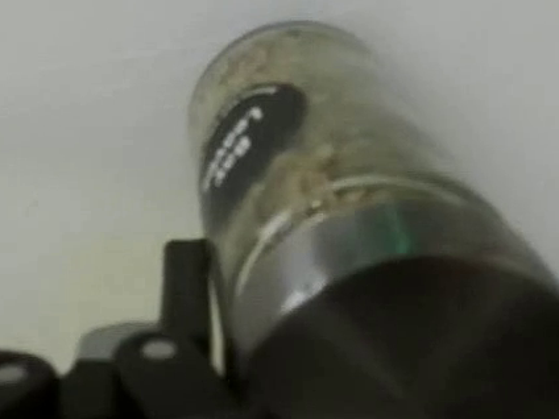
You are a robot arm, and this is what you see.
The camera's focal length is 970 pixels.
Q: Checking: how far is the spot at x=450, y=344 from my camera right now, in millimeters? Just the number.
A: 128
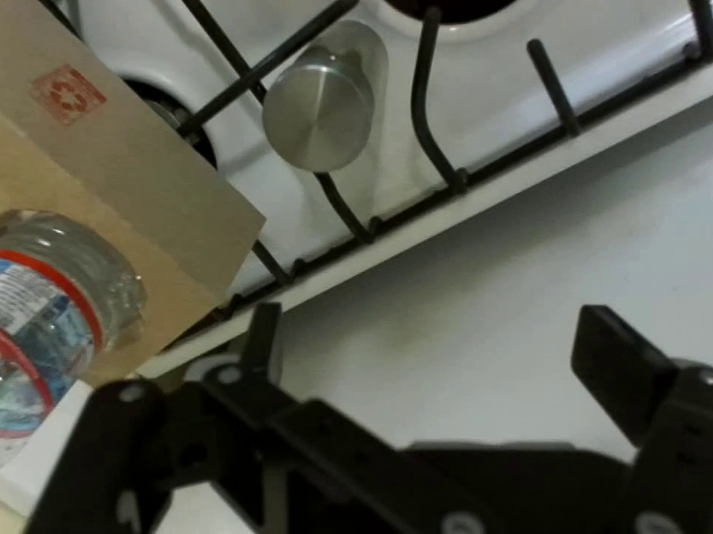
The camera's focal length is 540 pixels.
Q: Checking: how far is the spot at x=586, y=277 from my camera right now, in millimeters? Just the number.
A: 329
